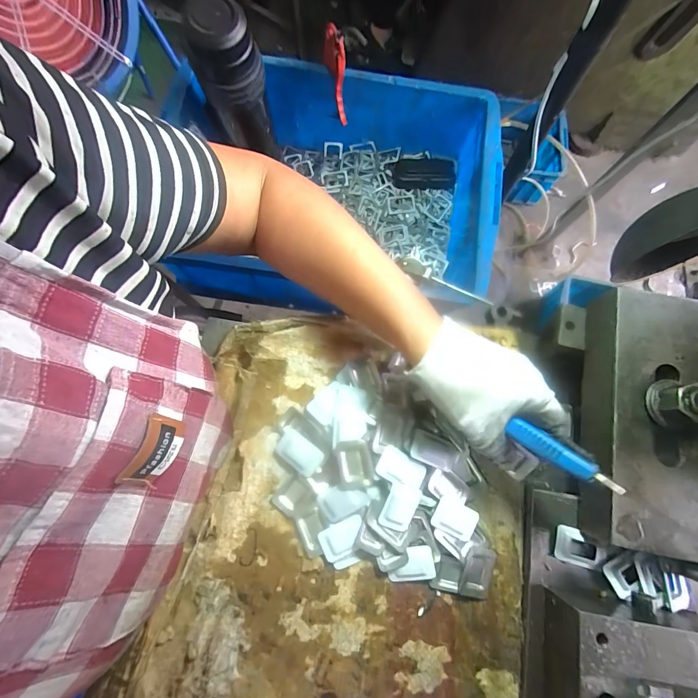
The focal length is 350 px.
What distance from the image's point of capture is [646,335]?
28.3 centimetres

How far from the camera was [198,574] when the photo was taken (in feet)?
0.988

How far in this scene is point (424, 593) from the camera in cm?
29.5

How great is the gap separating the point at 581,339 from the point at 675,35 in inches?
54.61

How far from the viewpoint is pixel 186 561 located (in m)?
0.299

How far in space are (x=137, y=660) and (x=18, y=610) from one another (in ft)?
0.510

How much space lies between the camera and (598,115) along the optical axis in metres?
1.142

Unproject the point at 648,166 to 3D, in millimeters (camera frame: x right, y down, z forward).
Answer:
(1212, -740, 1416)

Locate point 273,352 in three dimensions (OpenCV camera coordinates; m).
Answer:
(-0.074, 0.004, 0.342)

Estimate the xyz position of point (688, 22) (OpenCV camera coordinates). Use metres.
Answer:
(0.984, -0.945, 1.013)

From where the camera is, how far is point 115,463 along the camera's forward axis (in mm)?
194

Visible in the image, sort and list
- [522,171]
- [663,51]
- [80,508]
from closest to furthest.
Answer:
[80,508] → [522,171] → [663,51]

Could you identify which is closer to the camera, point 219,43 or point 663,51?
point 219,43

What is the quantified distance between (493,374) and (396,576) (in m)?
0.192

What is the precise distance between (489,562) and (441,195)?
22.28 inches

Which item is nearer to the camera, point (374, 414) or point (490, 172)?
point (374, 414)

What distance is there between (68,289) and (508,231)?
4.559ft

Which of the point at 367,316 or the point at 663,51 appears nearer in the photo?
the point at 367,316

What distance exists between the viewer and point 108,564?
202mm

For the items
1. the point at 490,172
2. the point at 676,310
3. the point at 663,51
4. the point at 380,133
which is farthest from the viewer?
the point at 663,51

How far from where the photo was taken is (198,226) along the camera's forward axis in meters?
0.255

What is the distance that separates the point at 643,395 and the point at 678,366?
1.55 inches

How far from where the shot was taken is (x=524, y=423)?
25.0cm
